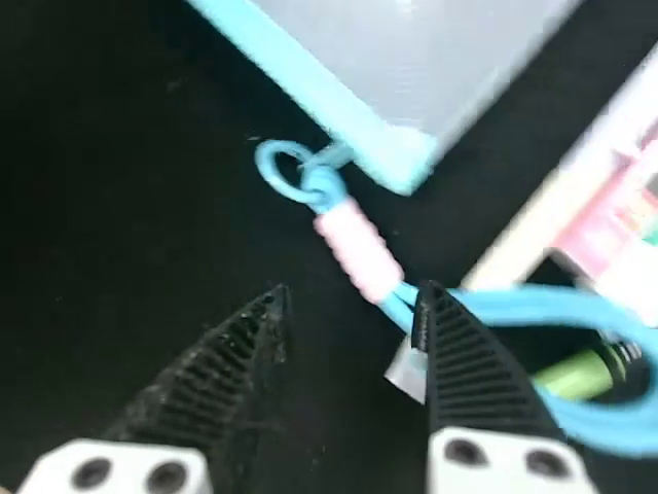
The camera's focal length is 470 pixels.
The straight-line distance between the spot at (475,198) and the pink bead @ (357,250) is 4 cm.
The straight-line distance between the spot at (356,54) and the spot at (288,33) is 2 cm.
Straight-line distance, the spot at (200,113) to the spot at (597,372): 16 cm.
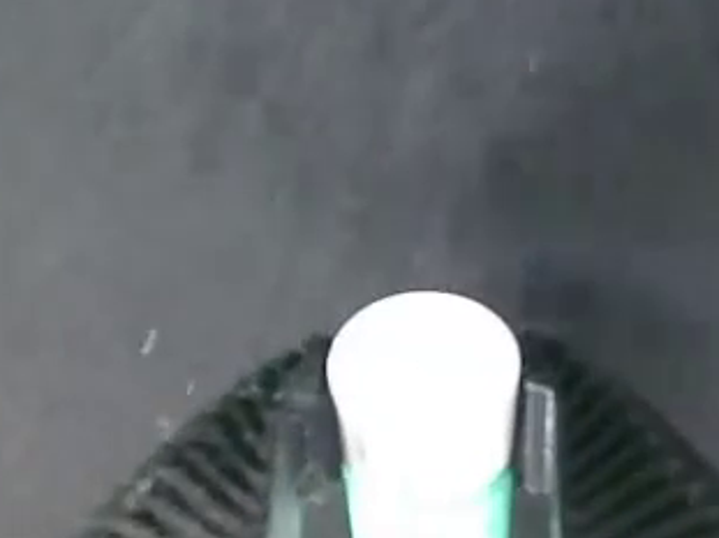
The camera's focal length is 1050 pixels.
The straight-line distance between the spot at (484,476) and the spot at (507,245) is 3 cm.
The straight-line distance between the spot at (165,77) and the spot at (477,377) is 5 cm.
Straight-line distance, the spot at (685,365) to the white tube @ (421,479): 4 cm.
